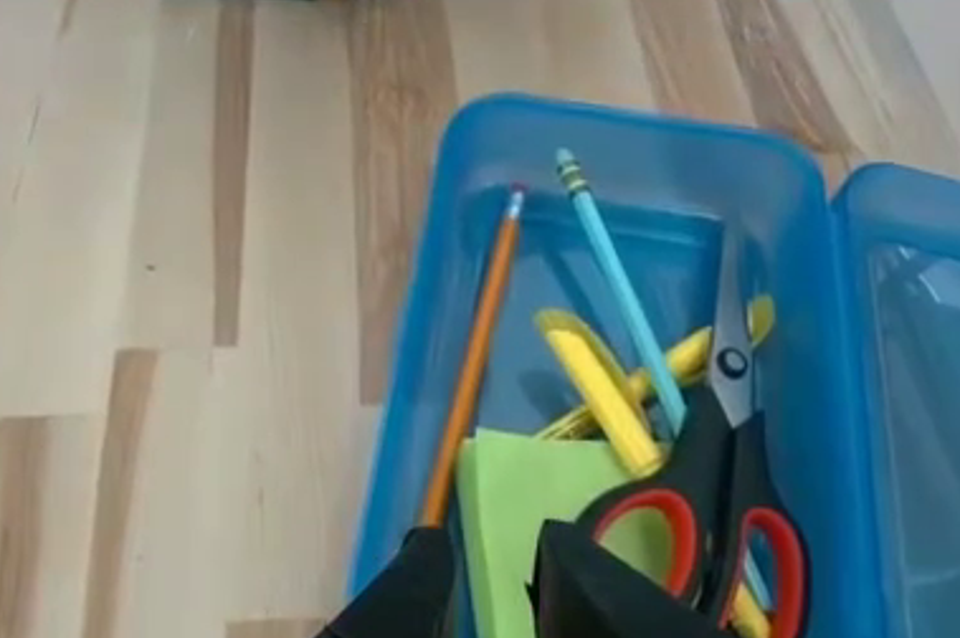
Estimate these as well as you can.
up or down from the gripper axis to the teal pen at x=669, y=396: down
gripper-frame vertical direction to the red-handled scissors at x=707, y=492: down
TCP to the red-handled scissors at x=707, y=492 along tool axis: 135 mm
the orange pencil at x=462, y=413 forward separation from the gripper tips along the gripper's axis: 174 mm
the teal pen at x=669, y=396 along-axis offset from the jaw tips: 165 mm
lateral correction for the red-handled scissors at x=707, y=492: right
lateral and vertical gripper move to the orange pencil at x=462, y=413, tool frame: right by 5 mm and down by 42 mm
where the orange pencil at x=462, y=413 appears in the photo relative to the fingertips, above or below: above
